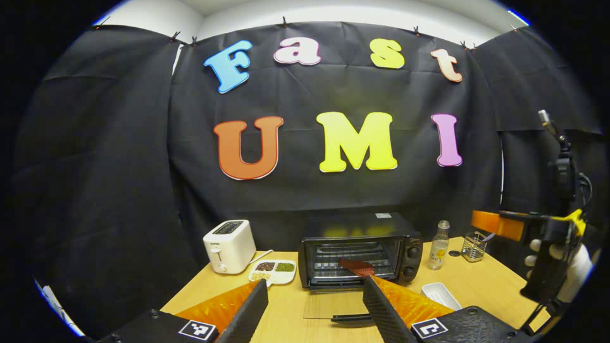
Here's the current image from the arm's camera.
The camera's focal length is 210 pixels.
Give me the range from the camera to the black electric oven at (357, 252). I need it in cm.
Roughly 62.1 cm.
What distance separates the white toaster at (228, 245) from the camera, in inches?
Roughly 21.8 in.
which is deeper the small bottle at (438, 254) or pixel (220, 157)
Pixel (220, 157).
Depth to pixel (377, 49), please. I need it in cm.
Roughly 79.5 cm.
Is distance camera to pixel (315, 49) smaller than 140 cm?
Yes.
